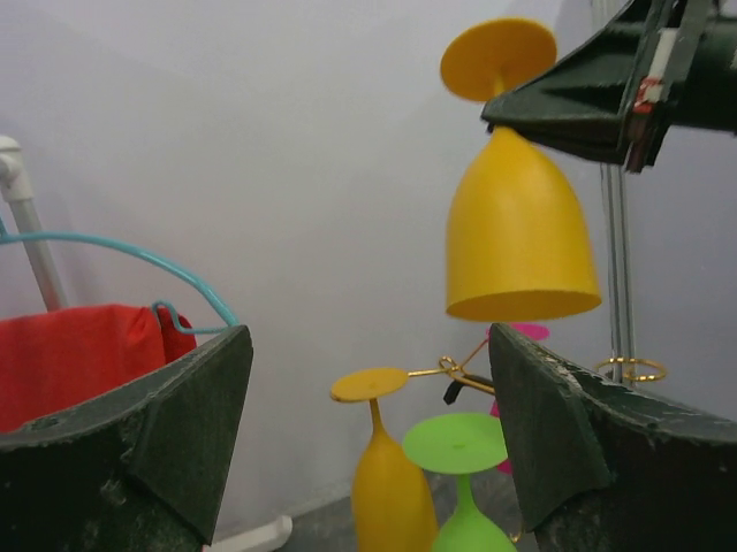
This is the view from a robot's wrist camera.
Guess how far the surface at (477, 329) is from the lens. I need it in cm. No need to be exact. Approximately 79 cm.
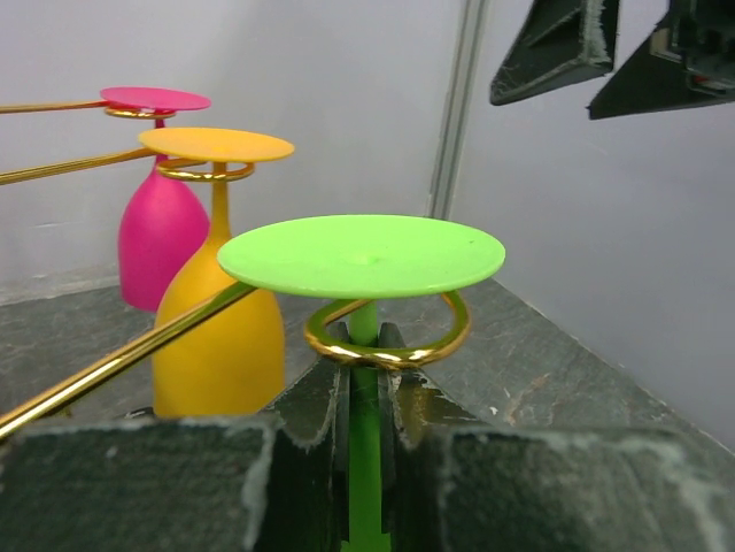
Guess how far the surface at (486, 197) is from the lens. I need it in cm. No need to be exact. Approximately 75 cm.
